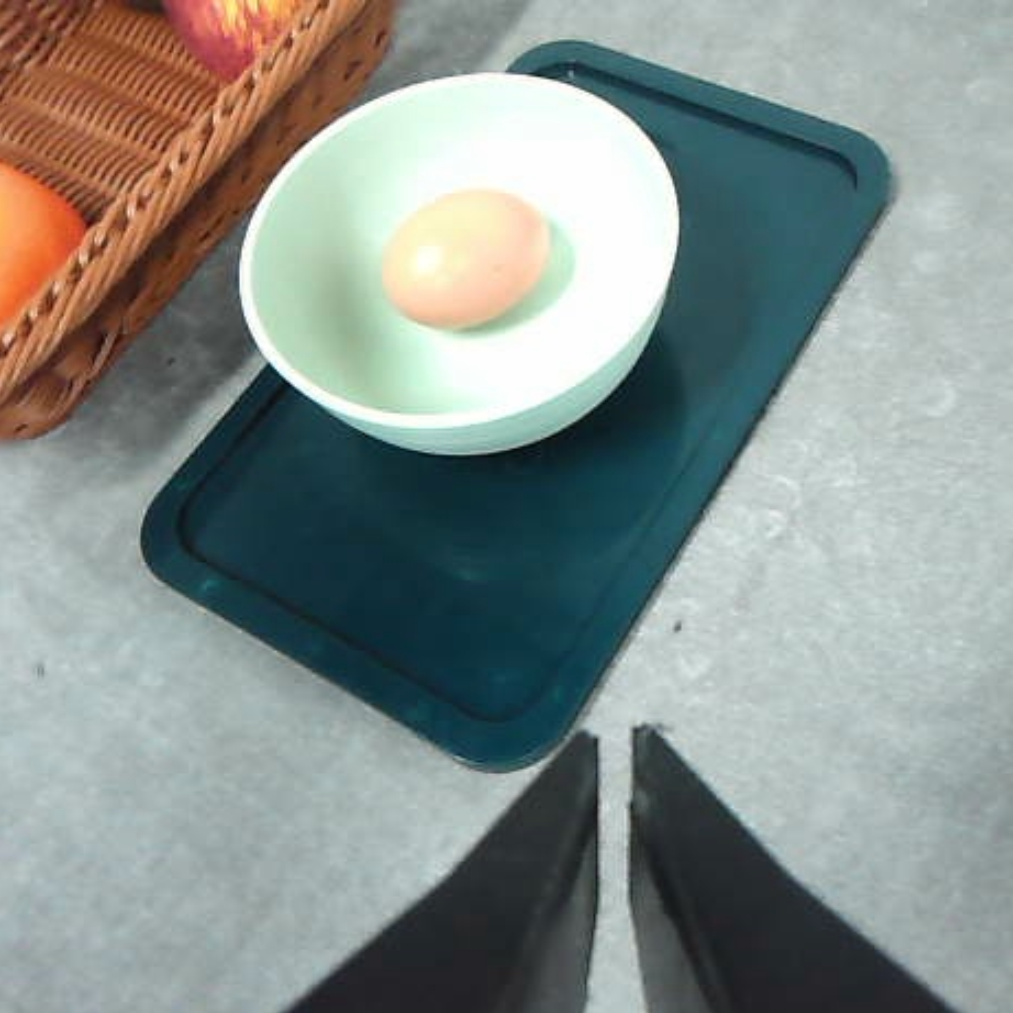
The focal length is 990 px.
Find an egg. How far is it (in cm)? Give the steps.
Position in the image: (469, 253)
Endpoints: (383, 259), (546, 259)
Size in pixels = 546 - 383 = 163 px
True size ≈ 5.5 cm
Depth = focal length * true size / size in pixels = 990 * 5.5 / 163 = 33.4 cm
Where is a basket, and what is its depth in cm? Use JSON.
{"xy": [82, 93], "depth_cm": 42.5}
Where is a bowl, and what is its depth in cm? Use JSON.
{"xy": [497, 385], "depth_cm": 34.0}
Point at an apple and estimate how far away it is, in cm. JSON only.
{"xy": [225, 34], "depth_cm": 36.5}
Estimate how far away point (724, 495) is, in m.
0.33
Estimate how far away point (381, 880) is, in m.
0.28
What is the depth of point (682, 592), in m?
0.31
